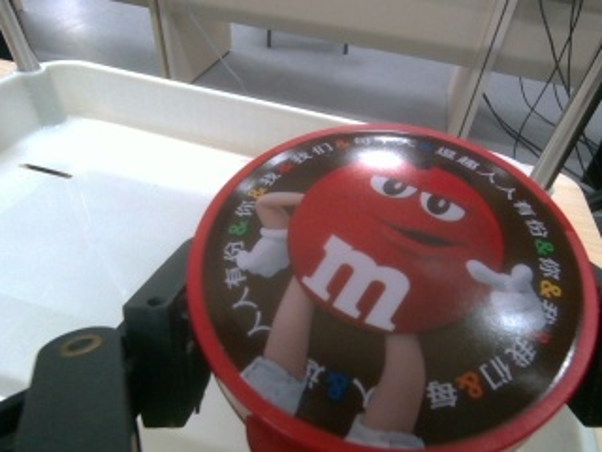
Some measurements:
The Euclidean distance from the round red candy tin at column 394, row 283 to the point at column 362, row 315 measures 8 millimetres.
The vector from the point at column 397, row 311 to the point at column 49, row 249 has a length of 197 millimetres.
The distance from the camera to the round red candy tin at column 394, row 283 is 69 millimetres.
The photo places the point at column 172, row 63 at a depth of 1658 millimetres.
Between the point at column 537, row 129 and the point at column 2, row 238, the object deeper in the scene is the point at column 537, row 129.
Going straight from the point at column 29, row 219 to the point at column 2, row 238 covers 15 millimetres.
